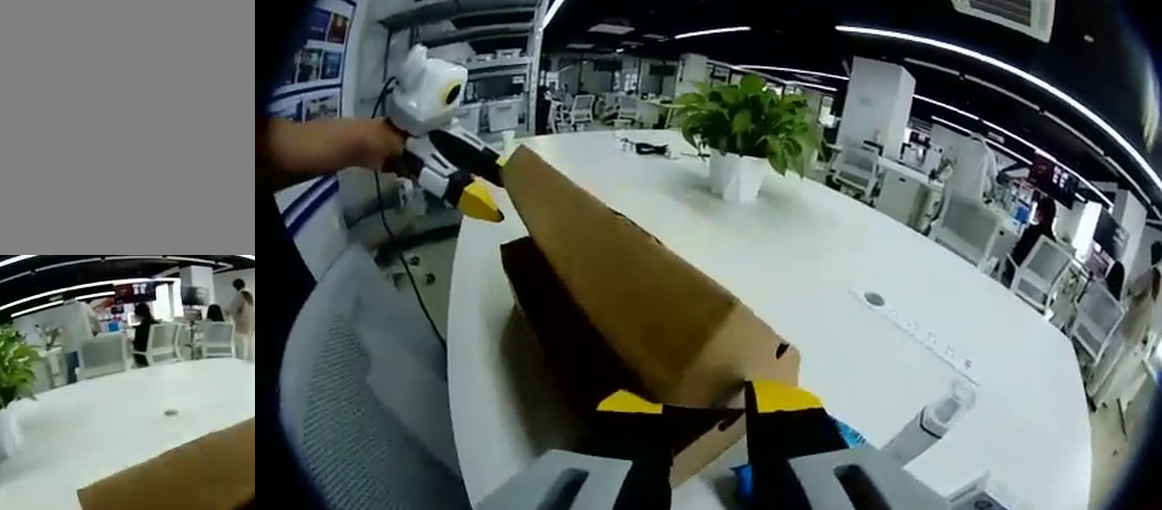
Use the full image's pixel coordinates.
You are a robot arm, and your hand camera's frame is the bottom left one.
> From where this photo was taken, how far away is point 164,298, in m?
6.368 m
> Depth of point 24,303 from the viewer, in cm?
609.6 cm
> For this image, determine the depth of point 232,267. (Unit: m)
5.227 m
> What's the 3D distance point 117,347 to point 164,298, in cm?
477.8 cm
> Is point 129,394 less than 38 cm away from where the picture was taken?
no
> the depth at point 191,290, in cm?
342.6 cm
